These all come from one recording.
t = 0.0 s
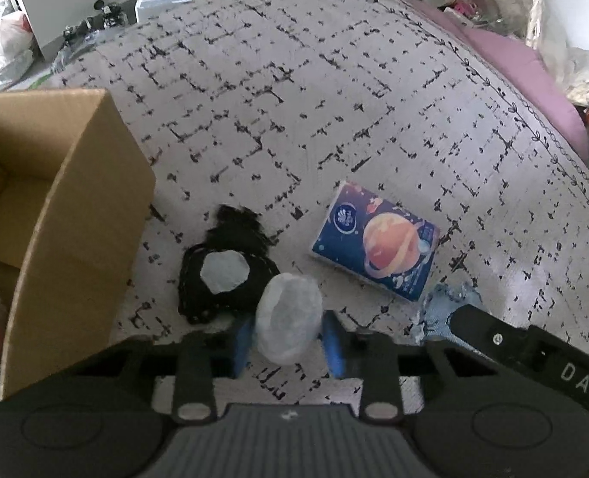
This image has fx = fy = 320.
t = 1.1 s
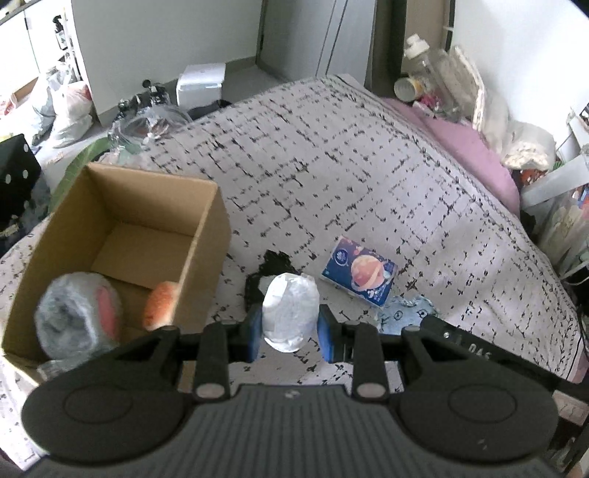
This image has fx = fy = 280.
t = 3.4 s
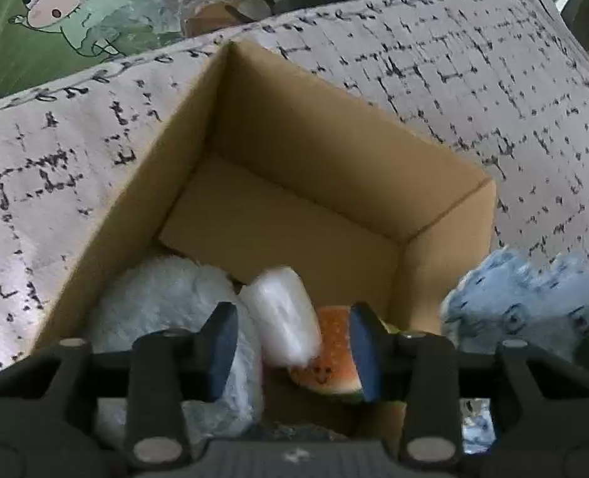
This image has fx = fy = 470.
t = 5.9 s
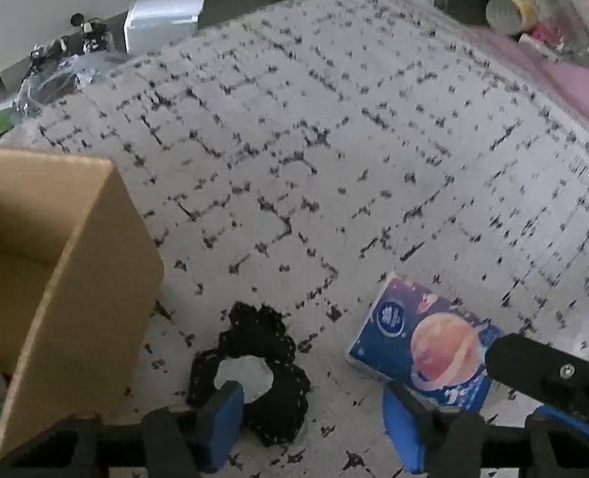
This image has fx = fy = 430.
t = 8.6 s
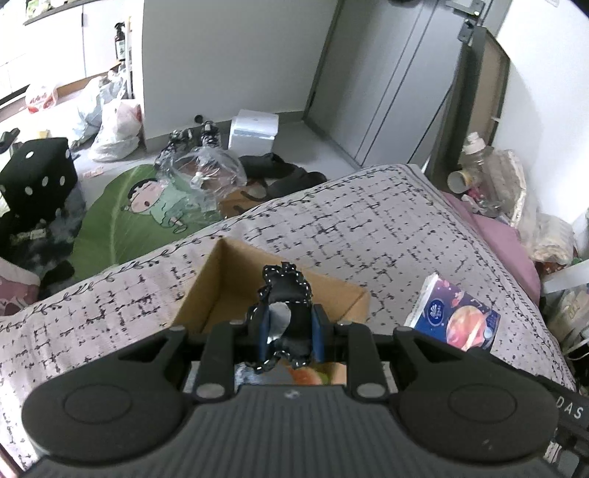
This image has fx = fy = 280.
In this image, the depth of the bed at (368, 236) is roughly sixteen inches.
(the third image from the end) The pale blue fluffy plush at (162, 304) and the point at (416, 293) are six inches apart.
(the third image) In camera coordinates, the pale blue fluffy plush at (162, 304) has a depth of seven inches.
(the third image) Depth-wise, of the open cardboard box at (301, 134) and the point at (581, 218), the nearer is the open cardboard box at (301, 134).
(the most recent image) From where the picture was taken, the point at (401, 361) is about three inches away.
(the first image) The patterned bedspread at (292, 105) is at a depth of nine inches.
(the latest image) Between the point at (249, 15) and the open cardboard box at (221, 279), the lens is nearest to the open cardboard box at (221, 279).
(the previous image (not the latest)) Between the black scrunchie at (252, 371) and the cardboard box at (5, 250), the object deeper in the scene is the cardboard box.
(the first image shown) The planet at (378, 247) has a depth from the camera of seven inches.
